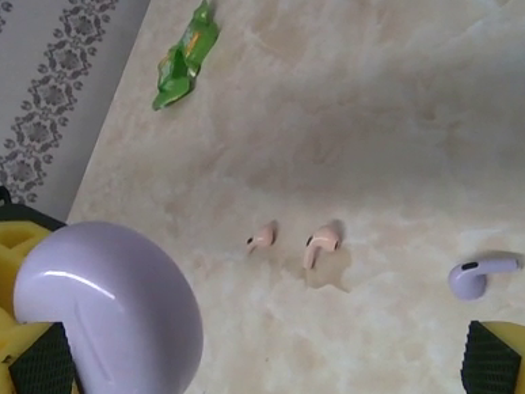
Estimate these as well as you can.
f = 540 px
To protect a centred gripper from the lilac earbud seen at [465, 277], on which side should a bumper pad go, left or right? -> right
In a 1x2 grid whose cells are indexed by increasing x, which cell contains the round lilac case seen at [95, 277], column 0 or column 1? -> column 0
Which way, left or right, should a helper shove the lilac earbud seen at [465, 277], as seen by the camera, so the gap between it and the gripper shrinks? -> left
